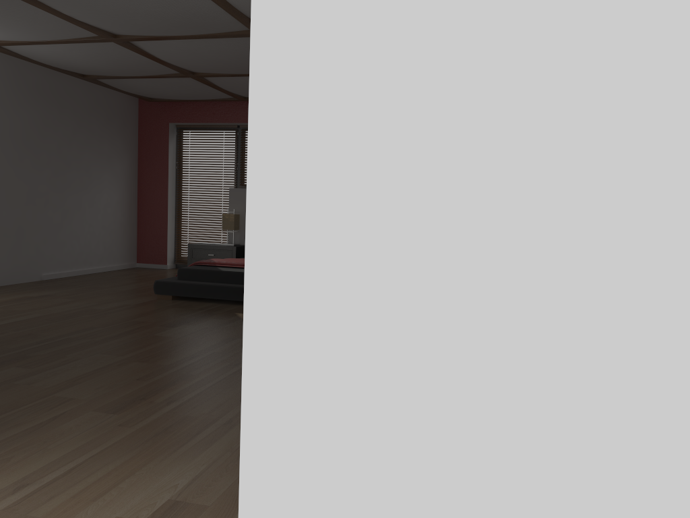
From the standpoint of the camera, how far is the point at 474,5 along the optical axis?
4.33 feet

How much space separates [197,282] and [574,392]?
4.91m

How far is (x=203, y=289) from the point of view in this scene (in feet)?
18.9

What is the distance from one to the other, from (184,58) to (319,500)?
513 centimetres

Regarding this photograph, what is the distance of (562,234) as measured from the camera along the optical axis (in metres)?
1.31

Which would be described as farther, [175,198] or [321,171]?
[175,198]

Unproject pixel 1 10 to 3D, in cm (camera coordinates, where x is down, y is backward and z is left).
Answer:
(-187, -449, 258)

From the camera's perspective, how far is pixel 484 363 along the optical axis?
1367mm

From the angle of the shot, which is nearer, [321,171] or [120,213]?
[321,171]

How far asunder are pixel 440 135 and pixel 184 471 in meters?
1.49

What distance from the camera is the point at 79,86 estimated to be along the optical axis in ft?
24.3

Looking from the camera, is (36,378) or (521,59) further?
(36,378)

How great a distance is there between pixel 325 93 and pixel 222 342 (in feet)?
9.80

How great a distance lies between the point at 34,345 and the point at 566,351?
3563 mm

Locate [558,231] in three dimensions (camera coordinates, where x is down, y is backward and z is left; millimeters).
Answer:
(-61, -1309, -467)

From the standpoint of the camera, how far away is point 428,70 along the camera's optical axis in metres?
1.35

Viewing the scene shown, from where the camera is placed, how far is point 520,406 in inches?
53.3

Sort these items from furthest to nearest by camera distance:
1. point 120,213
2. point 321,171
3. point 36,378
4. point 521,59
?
point 120,213, point 36,378, point 321,171, point 521,59

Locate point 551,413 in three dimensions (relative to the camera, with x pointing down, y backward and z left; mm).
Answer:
(346, -1338, -462)

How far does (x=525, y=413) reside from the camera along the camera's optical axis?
53.2 inches

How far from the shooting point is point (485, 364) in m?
1.37

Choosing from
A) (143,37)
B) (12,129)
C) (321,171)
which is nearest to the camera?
(321,171)

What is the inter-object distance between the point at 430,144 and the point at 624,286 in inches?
20.5
